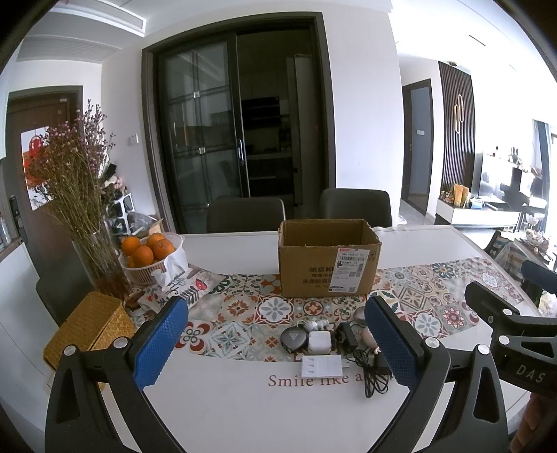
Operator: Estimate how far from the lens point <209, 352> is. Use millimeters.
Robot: Its depth is about 391mm.
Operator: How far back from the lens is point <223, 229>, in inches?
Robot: Estimated at 37.6in.
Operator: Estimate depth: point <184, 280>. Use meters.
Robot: Point <184, 280> sits about 0.513m away.
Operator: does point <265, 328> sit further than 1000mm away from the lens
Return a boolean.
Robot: False
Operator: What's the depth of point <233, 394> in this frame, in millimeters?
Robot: About 304mm.
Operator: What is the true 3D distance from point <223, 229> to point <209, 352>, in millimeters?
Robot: My estimate is 636mm.
